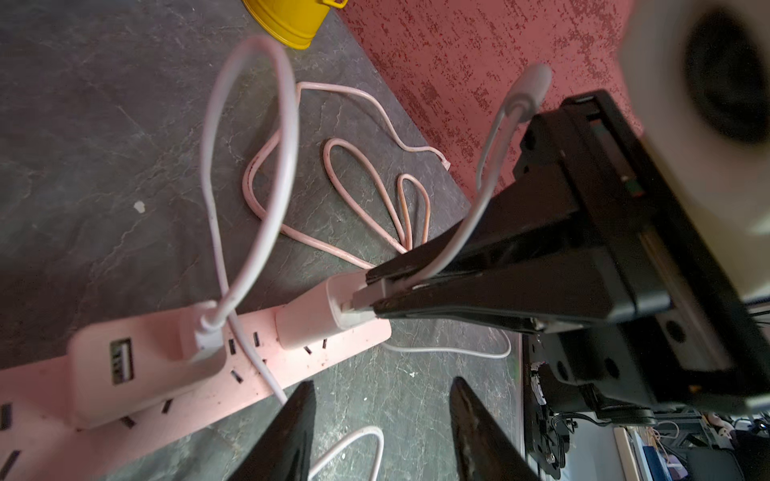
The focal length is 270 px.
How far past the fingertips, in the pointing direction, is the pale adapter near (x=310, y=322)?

4.5 centimeters

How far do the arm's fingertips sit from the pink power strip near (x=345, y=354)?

10.1 centimeters

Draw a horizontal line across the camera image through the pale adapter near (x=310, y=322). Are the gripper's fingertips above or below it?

below

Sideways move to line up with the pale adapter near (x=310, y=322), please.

left by 3.7 centimeters

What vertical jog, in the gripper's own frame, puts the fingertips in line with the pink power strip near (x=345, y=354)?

down by 6.6 centimeters

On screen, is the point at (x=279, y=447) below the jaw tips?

yes

